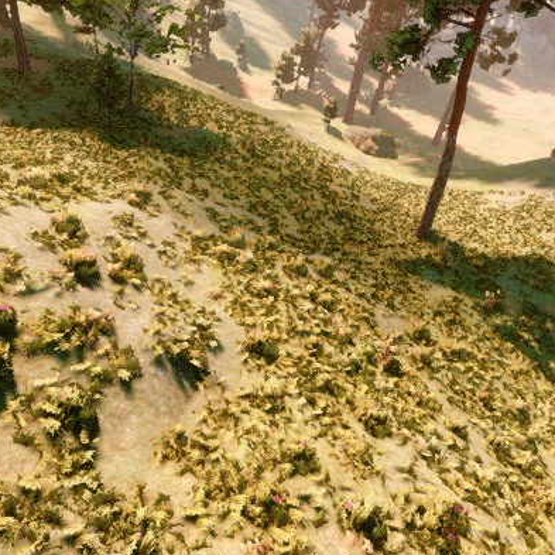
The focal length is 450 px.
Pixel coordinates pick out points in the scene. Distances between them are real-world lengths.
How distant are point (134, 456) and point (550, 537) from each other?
24.8 ft

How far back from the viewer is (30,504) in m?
4.82

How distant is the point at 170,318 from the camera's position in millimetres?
8620

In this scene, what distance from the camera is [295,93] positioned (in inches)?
2582

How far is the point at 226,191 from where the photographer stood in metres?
19.8

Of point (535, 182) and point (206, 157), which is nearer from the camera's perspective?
point (206, 157)

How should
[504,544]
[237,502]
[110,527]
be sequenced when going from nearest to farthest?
[110,527]
[237,502]
[504,544]

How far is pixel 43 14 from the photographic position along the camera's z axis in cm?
4603

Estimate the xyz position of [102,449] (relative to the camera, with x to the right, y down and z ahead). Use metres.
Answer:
(-2.30, 2.23, 5.93)

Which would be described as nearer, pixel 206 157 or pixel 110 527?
pixel 110 527

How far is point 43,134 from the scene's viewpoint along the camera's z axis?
17.4 metres

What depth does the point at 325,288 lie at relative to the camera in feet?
43.7

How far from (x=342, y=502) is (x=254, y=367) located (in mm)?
3224

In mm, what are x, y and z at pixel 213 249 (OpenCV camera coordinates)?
(-1844, -840, 12864)

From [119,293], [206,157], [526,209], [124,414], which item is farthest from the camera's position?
[526,209]

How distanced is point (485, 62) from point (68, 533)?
185ft

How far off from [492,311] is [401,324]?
17.1 ft

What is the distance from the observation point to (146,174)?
16287mm

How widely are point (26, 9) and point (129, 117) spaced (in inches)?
1298

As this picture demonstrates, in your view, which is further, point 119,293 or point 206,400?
point 119,293

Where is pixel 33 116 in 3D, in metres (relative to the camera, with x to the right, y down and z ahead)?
(-11.66, -7.70, 20.78)

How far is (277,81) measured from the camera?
204 ft

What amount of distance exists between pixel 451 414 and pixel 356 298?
4.26m
